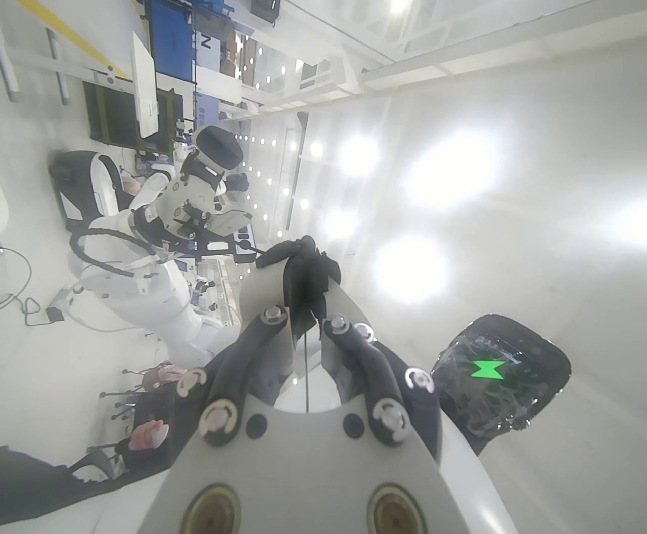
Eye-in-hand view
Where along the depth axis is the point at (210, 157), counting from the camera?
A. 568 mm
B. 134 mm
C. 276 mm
C. 276 mm
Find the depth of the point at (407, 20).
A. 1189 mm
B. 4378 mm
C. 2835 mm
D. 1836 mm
B. 4378 mm
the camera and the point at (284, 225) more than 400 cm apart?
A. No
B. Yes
B. Yes
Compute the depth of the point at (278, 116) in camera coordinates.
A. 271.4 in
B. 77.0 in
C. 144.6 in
A. 271.4 in
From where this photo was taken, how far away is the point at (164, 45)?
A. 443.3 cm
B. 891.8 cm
A. 443.3 cm
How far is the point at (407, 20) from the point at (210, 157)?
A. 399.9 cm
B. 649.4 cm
B. 649.4 cm
